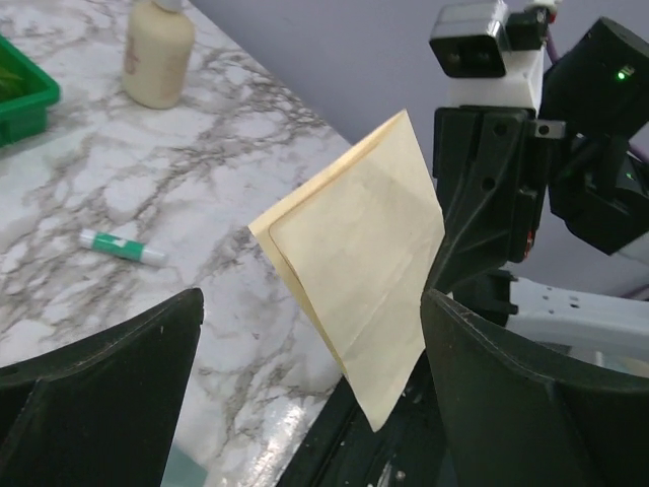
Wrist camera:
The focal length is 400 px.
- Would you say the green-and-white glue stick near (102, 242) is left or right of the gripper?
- Left
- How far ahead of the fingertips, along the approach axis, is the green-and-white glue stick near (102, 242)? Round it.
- Approx. 0.18 metres
